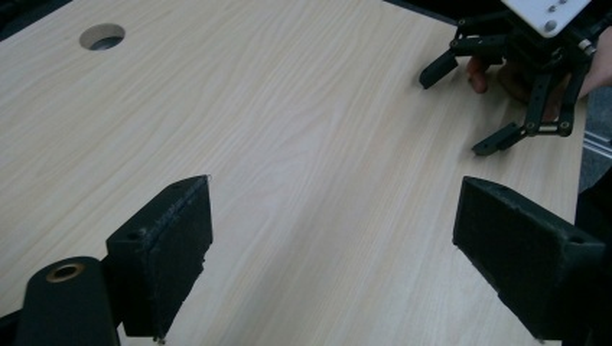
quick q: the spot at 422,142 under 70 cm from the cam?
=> yep
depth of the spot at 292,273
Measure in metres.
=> Somewhere near 0.236 m.
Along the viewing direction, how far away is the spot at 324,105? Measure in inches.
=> 12.7 in from the camera.
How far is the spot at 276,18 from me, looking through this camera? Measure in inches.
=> Around 15.5 in.
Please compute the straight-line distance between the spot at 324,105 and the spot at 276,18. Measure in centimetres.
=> Just about 15.6 cm.
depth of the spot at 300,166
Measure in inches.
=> About 11.2 in.
